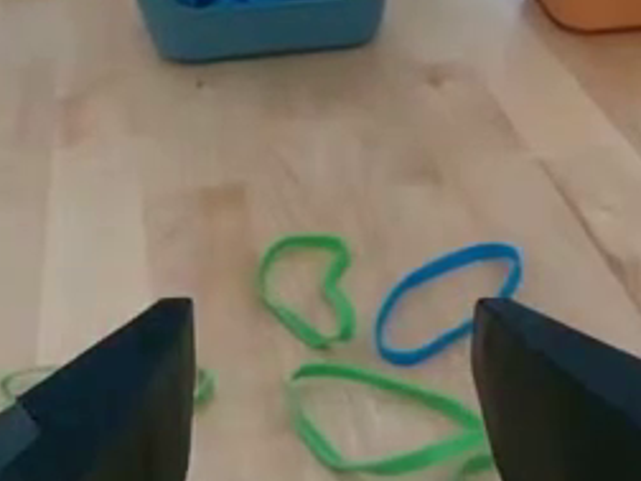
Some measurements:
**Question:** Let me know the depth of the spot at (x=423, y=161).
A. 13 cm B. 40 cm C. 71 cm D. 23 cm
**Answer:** B. 40 cm

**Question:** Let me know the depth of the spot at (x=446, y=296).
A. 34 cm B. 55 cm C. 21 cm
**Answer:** A. 34 cm

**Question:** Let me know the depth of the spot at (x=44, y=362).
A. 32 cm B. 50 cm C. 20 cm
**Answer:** A. 32 cm

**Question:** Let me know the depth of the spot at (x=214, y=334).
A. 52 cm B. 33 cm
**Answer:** B. 33 cm

